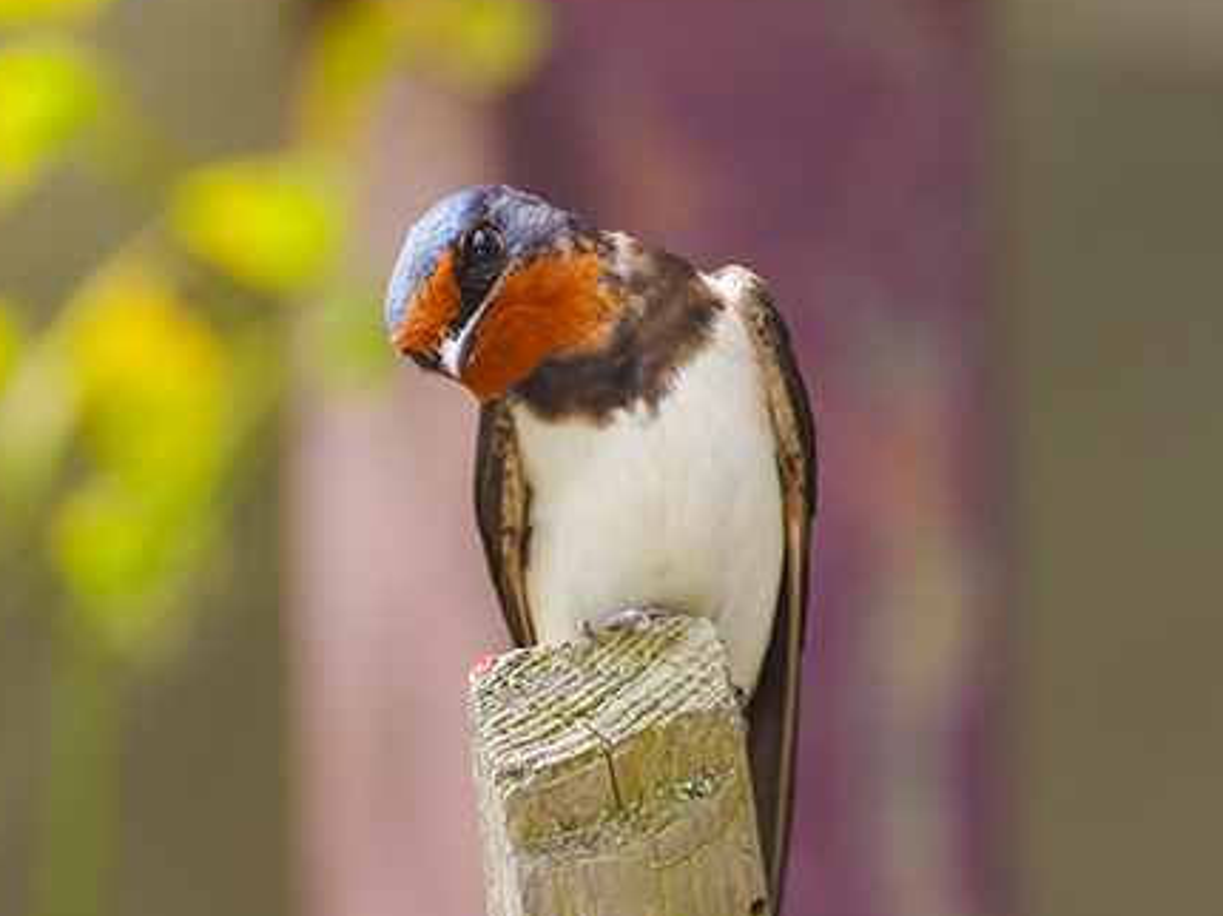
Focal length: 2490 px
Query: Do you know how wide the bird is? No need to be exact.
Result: 0.06 metres
